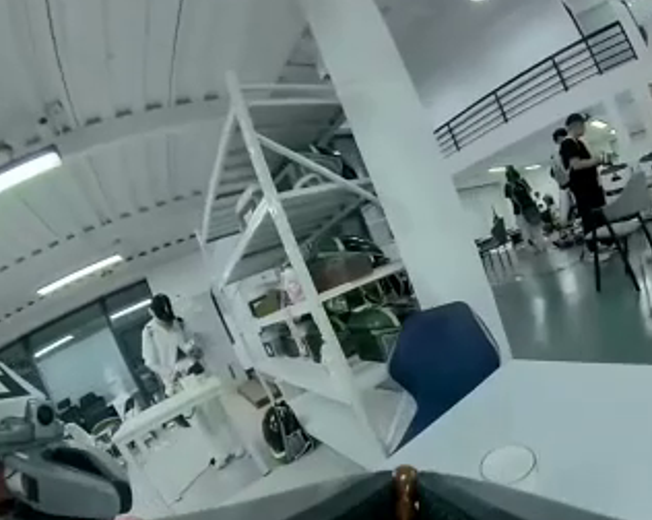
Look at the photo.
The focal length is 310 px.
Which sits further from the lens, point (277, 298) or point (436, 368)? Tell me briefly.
Point (277, 298), by depth.

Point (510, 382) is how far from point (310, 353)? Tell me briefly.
Straight line: 1.57 meters.

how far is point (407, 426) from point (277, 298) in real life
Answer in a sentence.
It comes to 1.23 meters.

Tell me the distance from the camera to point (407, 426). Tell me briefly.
Roughly 1.17 meters from the viewpoint.

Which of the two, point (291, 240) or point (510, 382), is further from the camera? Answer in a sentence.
That's point (291, 240).

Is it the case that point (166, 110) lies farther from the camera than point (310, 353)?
yes

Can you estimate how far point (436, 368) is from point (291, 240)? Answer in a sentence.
I get 0.74 meters.

